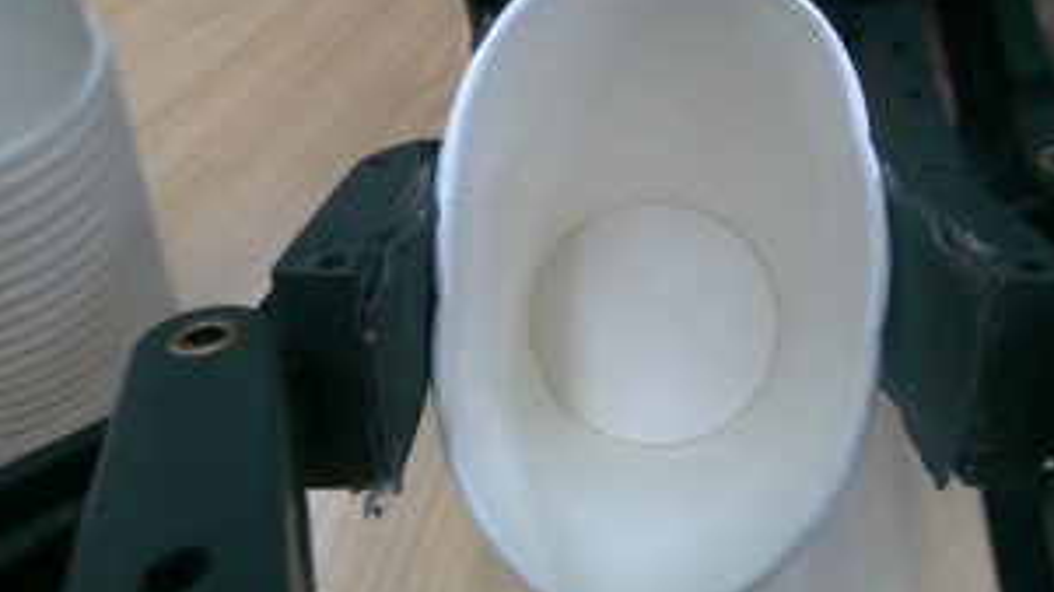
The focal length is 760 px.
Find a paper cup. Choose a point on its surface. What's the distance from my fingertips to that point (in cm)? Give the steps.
Where the fingertips would meet: pixel (666, 224), depth ≈ 11.2 cm
Paper cup: pixel (663, 229), depth ≈ 13.8 cm
Forward = object depth − fingertip depth = 13.8 − 11.2 = 2.6 cm
Right of the fingertips ≈ 0.2 cm
Down from the fingertips ≈ 0.1 cm
Straight-line distance = √(forward² + right² + down²) = √(2.6² + 0.2² + 0.1²) = 2.6 cm
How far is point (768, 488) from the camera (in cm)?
9.8
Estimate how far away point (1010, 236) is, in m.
0.082
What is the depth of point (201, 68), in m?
0.303
